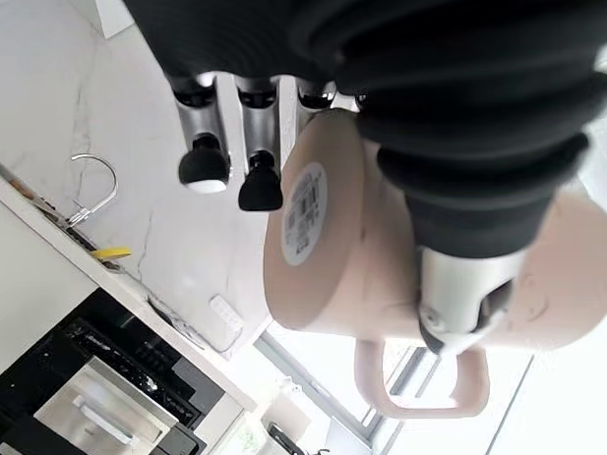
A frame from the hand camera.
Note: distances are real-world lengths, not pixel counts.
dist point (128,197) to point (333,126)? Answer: ~164.8 cm
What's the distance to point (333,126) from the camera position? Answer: ~11.1 cm
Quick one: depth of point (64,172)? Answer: ~144.0 cm
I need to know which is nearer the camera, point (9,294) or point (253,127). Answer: point (253,127)
